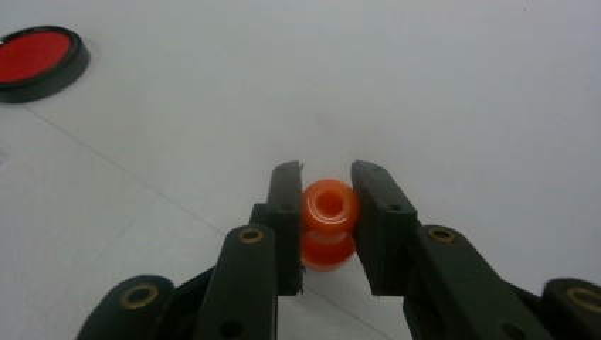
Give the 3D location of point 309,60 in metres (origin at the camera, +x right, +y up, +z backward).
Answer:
(0.007, 0.075, -0.210)

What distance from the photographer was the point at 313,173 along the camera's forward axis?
0.161 m

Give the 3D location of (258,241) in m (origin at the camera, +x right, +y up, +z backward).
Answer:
(-0.009, -0.016, -0.069)

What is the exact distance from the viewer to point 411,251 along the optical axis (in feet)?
0.235

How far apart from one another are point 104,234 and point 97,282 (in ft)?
0.075

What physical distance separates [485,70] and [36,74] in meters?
0.289

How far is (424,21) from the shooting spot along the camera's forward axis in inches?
8.98

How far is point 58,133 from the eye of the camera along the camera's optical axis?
18.5cm

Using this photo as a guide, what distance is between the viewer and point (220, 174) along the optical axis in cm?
16.3

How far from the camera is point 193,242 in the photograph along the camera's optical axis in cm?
14.3

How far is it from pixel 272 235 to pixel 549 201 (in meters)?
0.149

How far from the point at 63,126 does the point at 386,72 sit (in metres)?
0.206

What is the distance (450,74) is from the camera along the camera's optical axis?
0.197 metres

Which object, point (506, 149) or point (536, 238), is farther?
point (506, 149)

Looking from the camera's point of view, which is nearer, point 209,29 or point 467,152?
point 467,152

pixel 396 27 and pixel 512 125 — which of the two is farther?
pixel 396 27

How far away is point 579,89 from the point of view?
0.609ft

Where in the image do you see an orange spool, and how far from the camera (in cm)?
(328,225), 9.0 cm
